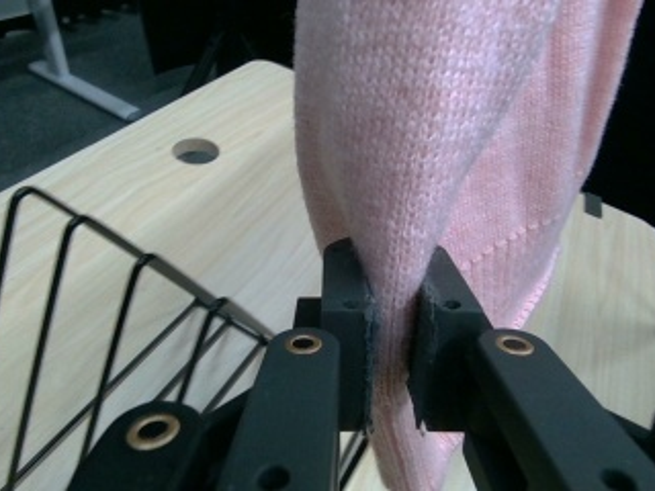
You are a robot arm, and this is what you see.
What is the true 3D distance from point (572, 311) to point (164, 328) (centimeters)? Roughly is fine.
Looks like 37 cm.

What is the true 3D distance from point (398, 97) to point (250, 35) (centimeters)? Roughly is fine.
Looks like 166 cm.

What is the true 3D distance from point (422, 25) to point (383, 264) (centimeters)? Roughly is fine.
Looks like 4 cm.

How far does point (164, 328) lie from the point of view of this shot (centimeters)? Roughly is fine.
Estimated at 34 cm.

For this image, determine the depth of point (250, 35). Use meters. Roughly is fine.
Maybe 1.55 m.

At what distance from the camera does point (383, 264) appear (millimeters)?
Its depth is about 86 mm.

